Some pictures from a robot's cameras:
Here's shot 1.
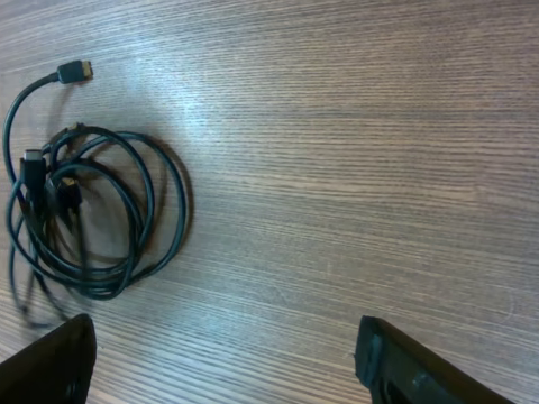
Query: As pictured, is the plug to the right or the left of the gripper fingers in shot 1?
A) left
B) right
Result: A
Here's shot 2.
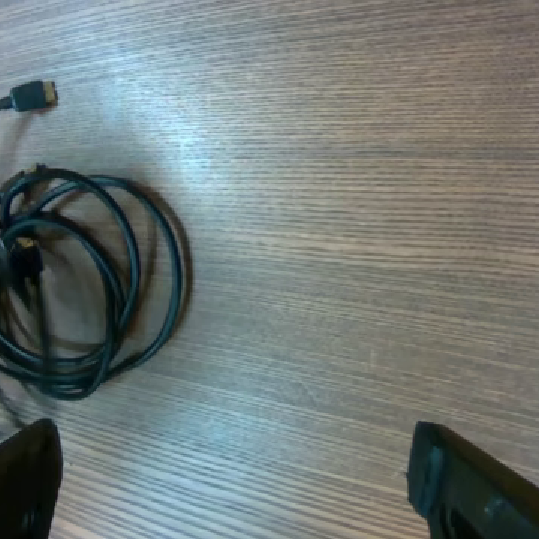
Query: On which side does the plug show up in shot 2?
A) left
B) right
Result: A
